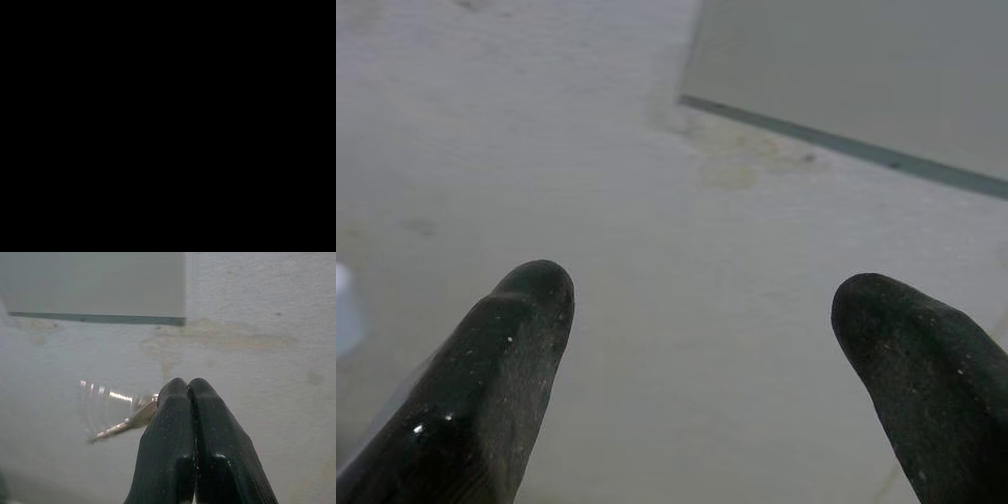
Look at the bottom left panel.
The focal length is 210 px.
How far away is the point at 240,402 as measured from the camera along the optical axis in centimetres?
27.0

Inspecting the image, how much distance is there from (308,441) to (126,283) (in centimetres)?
29.3

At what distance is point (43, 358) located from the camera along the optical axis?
34.8cm

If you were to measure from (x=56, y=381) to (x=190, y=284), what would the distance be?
0.926 ft

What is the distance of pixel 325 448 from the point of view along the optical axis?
26.4 cm

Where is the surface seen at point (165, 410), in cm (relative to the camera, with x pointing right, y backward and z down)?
(-0.1, -7.0, 1.1)

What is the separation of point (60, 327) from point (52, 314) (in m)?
0.02

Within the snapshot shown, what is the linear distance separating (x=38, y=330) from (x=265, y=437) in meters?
0.36

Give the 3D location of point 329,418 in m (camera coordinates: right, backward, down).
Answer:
(0.187, -0.243, 0.049)

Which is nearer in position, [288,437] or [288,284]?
[288,284]

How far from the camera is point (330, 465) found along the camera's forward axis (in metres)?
0.27

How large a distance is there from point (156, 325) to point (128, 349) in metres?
0.06

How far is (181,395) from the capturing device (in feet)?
0.25

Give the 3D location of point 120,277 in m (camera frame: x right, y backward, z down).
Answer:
(-0.051, -0.232, -0.109)

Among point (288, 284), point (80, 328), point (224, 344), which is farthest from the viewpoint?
point (80, 328)

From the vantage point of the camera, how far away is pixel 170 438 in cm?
6.0

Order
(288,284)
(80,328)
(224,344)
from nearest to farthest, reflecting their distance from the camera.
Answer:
(288,284)
(224,344)
(80,328)

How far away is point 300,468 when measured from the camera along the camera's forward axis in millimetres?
291

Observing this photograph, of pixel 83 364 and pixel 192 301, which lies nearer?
pixel 192 301

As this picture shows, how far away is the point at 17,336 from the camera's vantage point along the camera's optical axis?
0.34m

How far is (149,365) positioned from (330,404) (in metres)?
0.22

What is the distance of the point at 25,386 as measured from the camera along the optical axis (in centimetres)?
40.8

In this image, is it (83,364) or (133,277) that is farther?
(83,364)
